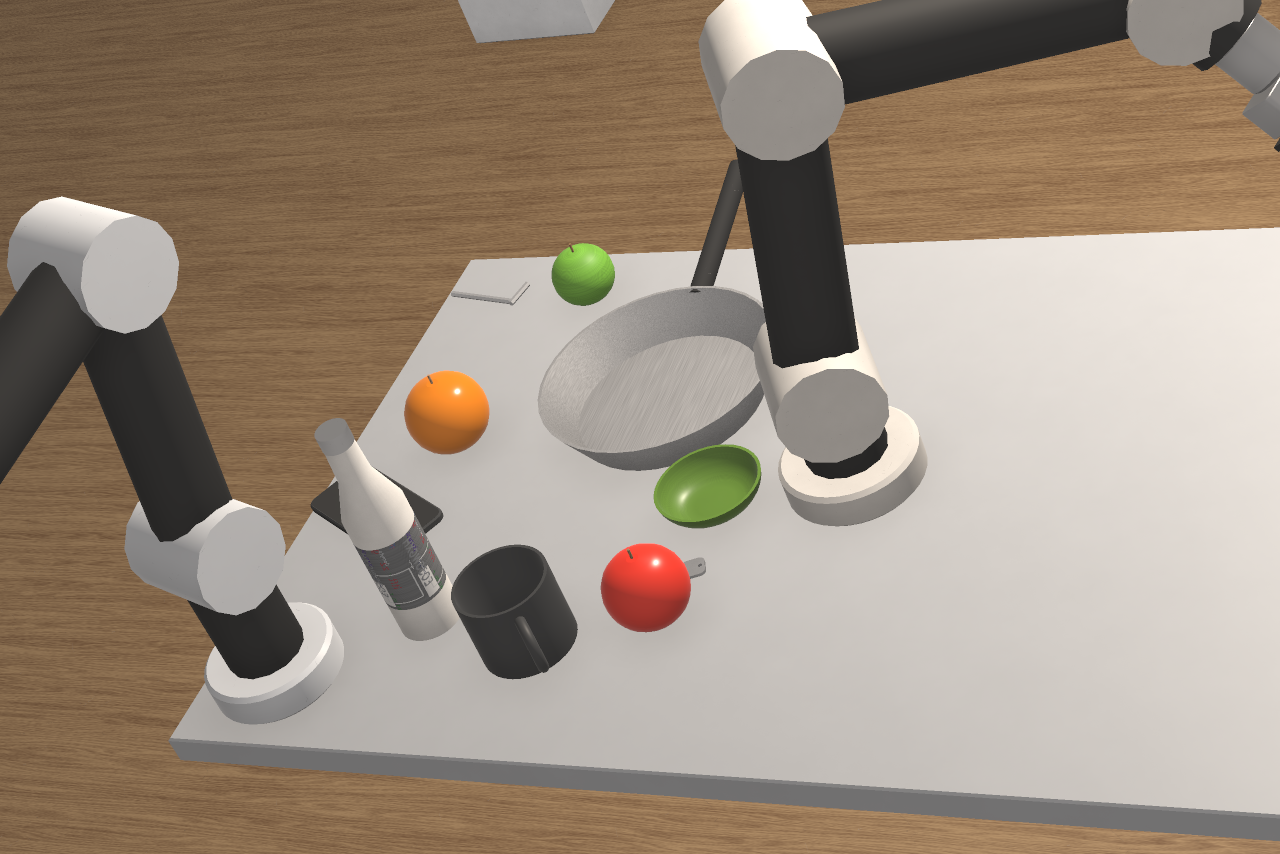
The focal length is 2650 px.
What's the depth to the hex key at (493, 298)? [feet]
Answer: 9.1 ft
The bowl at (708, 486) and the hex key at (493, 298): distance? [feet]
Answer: 1.5 ft
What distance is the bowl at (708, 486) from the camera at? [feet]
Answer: 7.9 ft
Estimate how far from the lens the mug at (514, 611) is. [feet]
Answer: 7.4 ft
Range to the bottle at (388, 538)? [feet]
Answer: 7.6 ft
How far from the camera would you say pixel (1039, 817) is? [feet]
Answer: 6.6 ft
